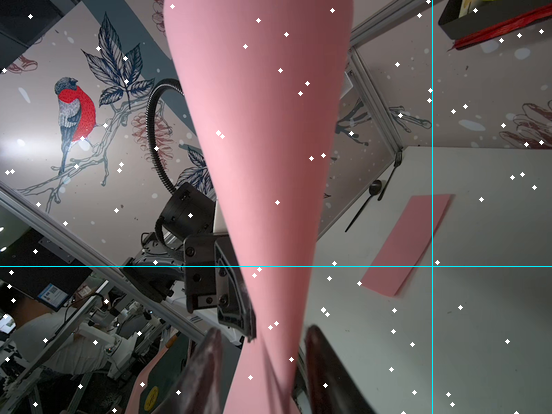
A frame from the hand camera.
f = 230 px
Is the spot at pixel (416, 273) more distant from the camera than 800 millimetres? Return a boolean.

false

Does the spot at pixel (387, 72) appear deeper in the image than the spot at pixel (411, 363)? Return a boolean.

true

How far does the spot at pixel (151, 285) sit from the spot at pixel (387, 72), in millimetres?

887 millimetres

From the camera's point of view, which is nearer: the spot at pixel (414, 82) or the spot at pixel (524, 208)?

the spot at pixel (524, 208)

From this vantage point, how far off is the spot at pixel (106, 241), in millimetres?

690 millimetres

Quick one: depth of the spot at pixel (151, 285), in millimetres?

457 millimetres

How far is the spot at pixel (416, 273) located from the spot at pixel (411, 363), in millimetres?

179 millimetres

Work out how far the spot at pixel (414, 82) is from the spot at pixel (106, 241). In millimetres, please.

1052 millimetres

